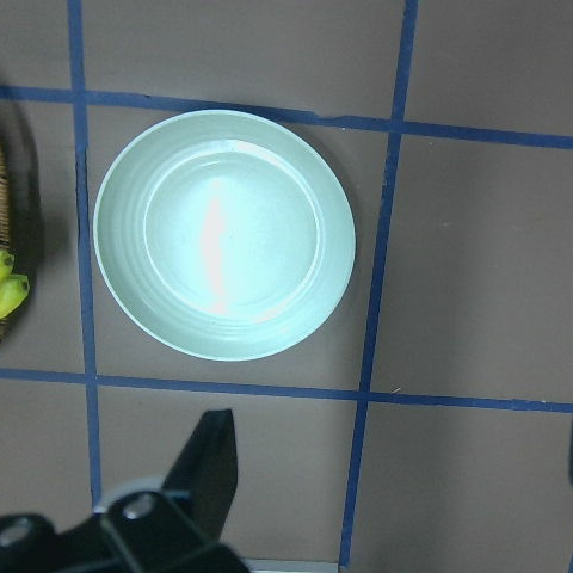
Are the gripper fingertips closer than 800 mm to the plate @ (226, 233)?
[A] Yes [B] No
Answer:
A
